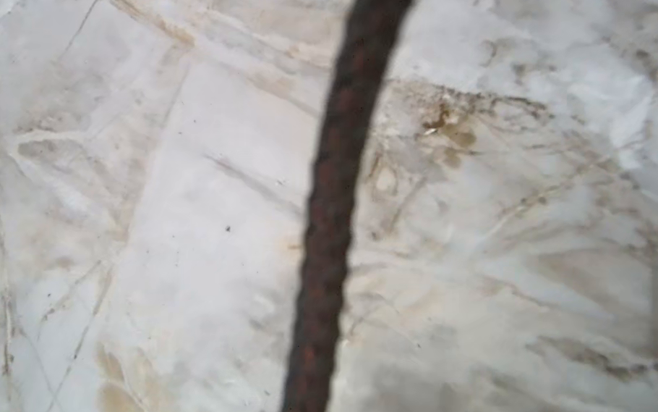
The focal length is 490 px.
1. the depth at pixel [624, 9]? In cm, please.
19.3 centimetres
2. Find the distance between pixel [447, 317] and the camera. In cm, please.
15.7 centimetres
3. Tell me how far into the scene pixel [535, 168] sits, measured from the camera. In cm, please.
17.3 centimetres
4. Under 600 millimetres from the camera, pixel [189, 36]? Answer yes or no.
Yes
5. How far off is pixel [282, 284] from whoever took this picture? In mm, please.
169 millimetres
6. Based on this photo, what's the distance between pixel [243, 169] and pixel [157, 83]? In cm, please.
6.5 centimetres
